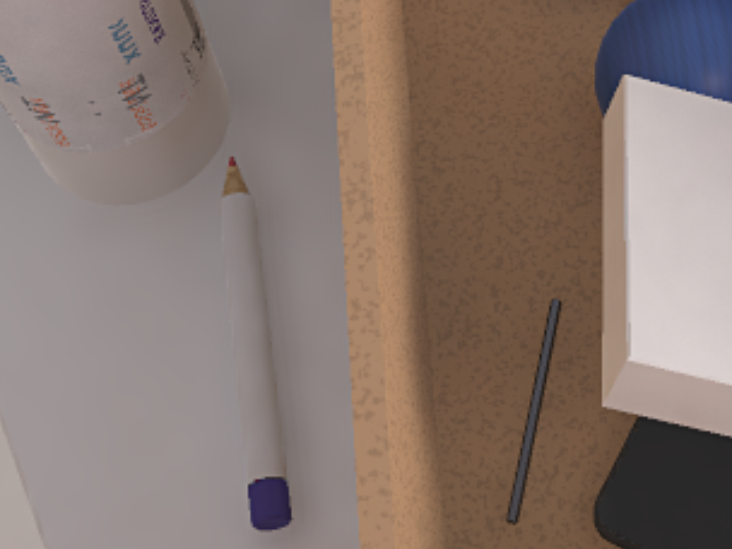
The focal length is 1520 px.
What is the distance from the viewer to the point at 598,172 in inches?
21.80

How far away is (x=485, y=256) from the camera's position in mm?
545

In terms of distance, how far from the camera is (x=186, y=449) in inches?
20.99

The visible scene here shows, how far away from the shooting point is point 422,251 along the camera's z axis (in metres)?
0.55

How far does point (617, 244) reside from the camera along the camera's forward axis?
43.5cm
